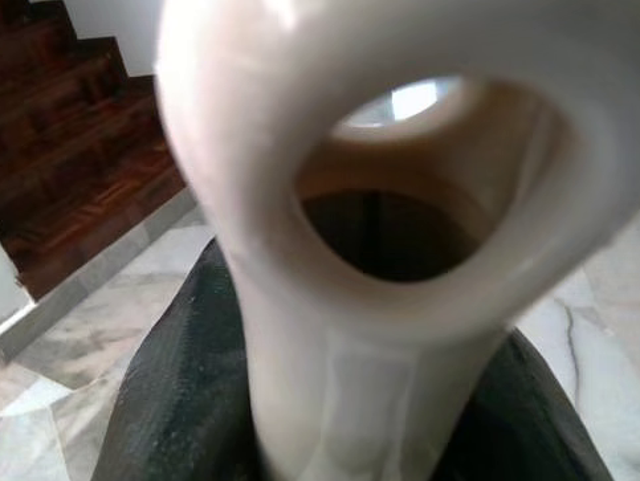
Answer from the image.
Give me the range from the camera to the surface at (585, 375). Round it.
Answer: 101 cm.
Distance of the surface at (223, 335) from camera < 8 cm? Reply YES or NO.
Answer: YES.
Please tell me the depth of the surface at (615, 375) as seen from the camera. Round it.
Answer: 100 cm.
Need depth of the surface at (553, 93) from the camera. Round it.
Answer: 6 cm.
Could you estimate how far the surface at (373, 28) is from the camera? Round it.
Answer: 5 cm.
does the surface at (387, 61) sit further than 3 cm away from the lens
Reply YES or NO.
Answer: YES.
